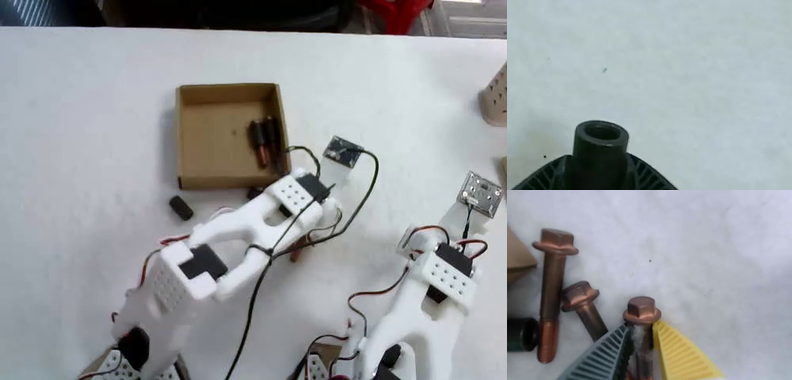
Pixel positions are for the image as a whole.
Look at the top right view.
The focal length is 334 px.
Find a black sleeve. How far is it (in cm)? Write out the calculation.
Pixel: (597, 153)
Edges: (565, 174), (632, 174)
Size in the image = 632 - 565 = 67 px
Physical size ≈ 2.4 cm
Distance = focal length × physical size / size in the image = 334 × 2.4 / 67 = 12.0 cm
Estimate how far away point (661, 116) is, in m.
0.162
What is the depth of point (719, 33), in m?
0.164
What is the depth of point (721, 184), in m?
0.162
